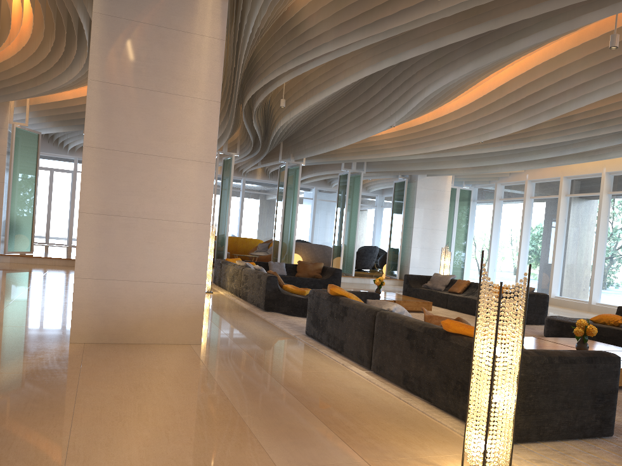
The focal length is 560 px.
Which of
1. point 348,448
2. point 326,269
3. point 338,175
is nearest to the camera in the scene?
point 348,448

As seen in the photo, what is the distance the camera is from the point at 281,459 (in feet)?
9.61

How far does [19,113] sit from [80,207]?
37.4 ft

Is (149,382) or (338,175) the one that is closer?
(149,382)

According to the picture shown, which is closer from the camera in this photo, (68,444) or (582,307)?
(68,444)

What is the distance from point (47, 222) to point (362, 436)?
802 inches

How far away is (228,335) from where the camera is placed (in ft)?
21.2

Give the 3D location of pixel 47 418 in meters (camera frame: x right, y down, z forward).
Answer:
(-1.55, 1.09, 3.29)

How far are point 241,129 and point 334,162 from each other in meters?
3.05

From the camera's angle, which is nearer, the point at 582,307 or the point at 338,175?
the point at 582,307

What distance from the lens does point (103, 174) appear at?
5.48 meters

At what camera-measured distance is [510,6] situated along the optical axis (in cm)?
565

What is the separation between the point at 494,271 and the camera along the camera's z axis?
17.7m

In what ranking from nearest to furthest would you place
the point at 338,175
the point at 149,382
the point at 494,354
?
the point at 494,354, the point at 149,382, the point at 338,175

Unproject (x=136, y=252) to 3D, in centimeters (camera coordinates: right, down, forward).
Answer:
(-172, 19, 559)

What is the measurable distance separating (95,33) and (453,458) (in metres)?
4.83

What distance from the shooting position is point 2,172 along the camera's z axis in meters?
14.0

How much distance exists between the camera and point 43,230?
2102 cm

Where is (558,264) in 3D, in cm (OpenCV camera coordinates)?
(678, 86, 1516)

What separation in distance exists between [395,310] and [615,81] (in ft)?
15.2

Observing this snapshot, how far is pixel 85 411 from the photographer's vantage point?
3455 millimetres

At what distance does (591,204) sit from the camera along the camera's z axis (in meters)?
14.4

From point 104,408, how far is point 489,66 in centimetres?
631
